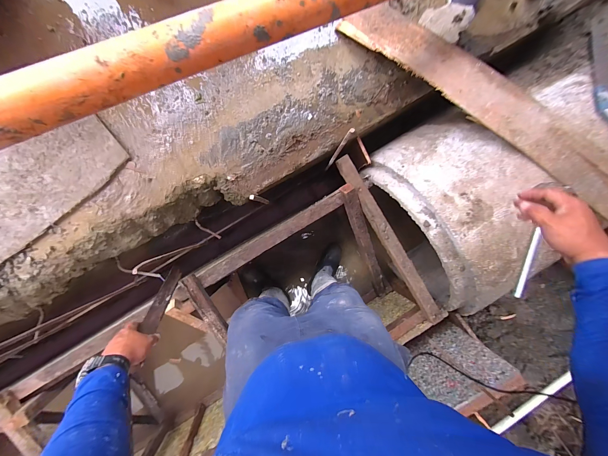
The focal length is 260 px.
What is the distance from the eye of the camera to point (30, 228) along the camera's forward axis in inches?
28.55

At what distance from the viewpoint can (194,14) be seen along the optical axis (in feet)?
1.357

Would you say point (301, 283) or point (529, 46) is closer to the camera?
point (529, 46)

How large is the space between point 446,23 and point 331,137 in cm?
45.7

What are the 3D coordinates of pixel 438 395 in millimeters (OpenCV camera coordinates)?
(460, 572, 878)

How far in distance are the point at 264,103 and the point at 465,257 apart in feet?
2.504

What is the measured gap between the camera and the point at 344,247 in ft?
4.465

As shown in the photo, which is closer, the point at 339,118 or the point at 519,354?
the point at 339,118

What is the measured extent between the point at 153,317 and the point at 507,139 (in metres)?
1.080

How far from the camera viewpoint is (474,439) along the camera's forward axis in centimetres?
20.2

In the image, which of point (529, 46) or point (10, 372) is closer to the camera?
point (529, 46)

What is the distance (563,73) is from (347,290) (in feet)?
3.143

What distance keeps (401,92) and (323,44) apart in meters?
0.294

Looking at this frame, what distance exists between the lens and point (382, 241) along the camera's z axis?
0.922 m

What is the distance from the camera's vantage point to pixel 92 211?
76.5cm

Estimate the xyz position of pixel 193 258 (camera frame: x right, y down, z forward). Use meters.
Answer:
(-0.565, 0.155, 1.306)

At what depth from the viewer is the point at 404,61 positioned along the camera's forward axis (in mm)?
750

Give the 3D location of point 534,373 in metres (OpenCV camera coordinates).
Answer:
(1.026, 0.648, 1.141)

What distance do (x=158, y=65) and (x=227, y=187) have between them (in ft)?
1.422

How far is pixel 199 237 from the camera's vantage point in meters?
1.355

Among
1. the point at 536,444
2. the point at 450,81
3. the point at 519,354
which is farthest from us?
the point at 519,354

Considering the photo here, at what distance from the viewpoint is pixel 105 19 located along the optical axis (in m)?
0.725

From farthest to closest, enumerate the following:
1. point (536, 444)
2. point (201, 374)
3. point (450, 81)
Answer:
point (201, 374) > point (536, 444) > point (450, 81)
